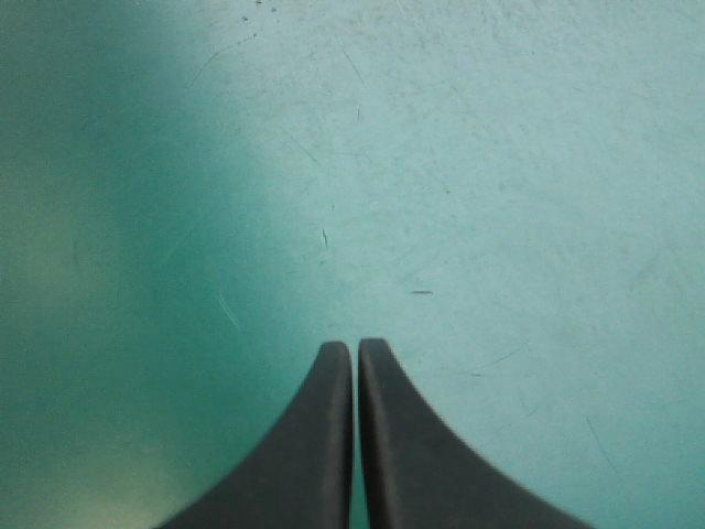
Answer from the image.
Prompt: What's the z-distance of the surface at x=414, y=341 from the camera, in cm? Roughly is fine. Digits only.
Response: 24

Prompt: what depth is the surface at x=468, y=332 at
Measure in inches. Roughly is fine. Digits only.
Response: 9

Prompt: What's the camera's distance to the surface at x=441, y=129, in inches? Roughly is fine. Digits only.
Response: 11

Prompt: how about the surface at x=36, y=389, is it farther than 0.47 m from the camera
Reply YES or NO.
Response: NO

